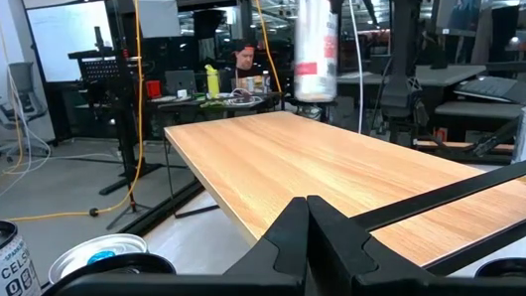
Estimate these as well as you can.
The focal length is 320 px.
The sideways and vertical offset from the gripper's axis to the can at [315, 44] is 4.5 centimeters right and 4.7 centimeters up.
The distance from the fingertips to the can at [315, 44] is 36.2 centimeters.
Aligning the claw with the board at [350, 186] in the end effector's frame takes 4.6 centimeters right and 4.7 centimeters down.
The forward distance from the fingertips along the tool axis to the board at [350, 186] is 11.6 centimeters.
